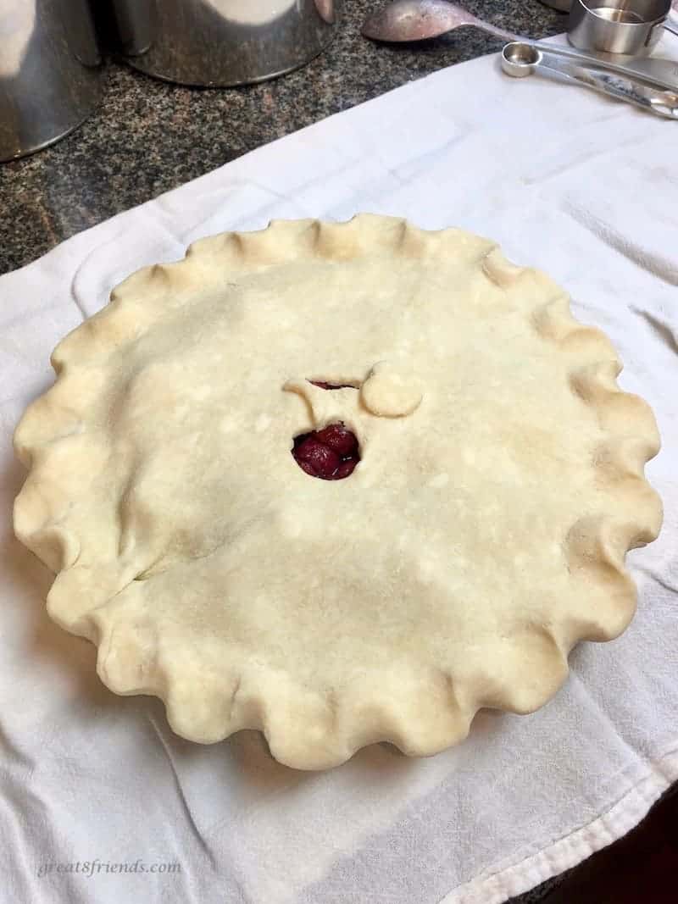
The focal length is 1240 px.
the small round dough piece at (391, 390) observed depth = 20.4 inches
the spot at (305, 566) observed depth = 19.1 inches
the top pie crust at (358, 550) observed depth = 19.1 inches
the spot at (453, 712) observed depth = 18.5 inches
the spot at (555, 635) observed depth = 18.9 inches
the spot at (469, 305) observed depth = 22.1 inches
